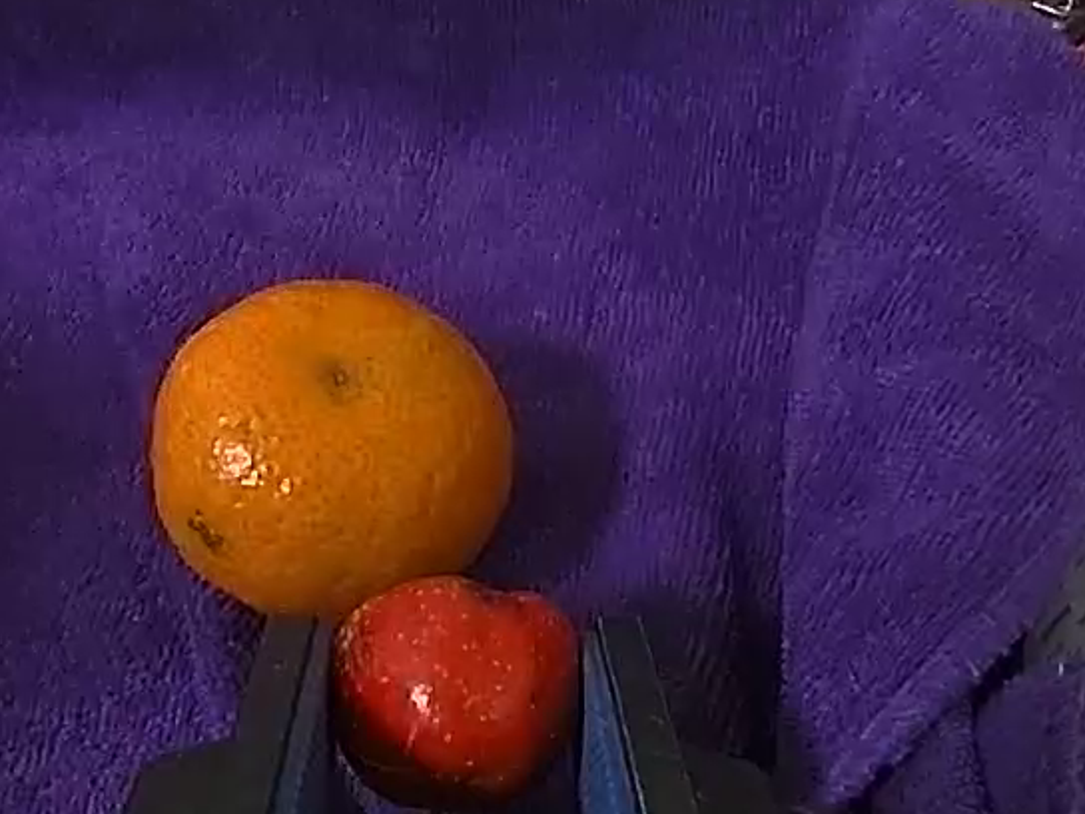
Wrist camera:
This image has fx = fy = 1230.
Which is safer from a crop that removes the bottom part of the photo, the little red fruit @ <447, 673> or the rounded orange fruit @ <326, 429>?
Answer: The rounded orange fruit
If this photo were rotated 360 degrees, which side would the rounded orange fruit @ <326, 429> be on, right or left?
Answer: Left
